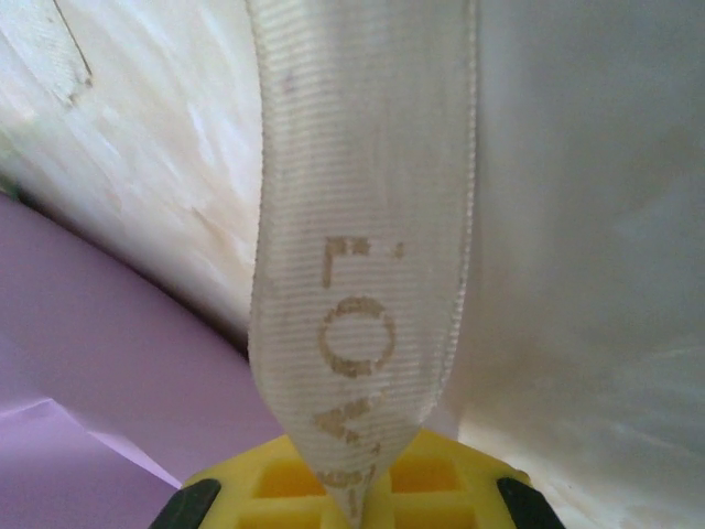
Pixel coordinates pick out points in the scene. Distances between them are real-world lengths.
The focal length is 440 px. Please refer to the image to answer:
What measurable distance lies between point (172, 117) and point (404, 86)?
49 mm

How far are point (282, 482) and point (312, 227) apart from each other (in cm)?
4.5

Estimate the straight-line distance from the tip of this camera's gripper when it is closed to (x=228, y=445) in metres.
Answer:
0.06

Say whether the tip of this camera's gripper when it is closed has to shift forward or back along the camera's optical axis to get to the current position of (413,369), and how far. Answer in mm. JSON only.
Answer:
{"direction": "back", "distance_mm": 37}

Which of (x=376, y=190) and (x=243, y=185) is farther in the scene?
(x=243, y=185)

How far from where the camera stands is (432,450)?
7.2 centimetres

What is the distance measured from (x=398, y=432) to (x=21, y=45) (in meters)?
0.11

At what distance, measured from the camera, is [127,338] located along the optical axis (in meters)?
0.15

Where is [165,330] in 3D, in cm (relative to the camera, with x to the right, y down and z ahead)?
(-6.9, 2.2, 15.9)

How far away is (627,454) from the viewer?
2.55 inches

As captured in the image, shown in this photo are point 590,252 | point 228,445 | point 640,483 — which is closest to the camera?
point 590,252

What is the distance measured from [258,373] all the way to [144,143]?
0.06m

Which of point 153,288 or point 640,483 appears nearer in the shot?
point 640,483

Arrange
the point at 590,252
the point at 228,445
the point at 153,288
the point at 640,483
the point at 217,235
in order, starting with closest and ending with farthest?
the point at 590,252 < the point at 640,483 < the point at 217,235 < the point at 228,445 < the point at 153,288

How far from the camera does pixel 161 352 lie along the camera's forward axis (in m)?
0.15

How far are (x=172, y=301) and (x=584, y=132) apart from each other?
0.17m

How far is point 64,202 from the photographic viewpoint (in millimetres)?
193

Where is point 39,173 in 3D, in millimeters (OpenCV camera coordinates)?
(-133, -41, 182)

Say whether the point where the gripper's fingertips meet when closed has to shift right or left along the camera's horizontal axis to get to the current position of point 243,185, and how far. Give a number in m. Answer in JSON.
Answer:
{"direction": "left", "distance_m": 0.020}

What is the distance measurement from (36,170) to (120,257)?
5.0 centimetres

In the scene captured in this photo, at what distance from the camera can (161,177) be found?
0.327ft

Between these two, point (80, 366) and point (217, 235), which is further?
point (80, 366)

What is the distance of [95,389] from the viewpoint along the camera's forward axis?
0.13 m

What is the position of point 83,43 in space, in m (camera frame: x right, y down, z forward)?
(-0.048, -0.040, 0.076)

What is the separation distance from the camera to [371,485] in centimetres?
6.0

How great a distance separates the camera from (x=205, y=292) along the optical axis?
6.03 inches

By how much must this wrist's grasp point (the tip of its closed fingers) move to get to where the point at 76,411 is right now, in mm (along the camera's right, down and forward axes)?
(-83, 7, 35)
